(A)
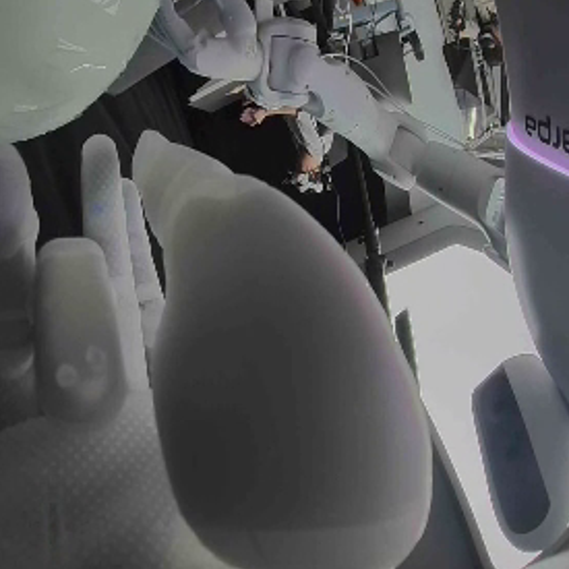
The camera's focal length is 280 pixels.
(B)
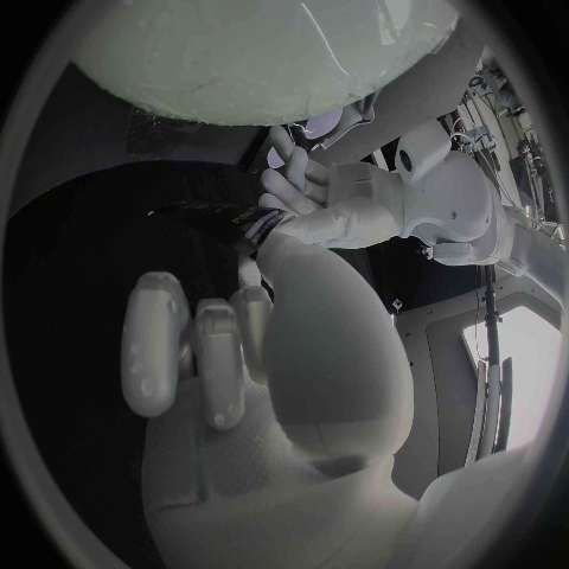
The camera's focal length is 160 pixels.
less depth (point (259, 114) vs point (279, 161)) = point (259, 114)
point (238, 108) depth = 4.1cm
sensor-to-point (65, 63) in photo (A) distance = 6.1cm
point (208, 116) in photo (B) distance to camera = 4.2cm
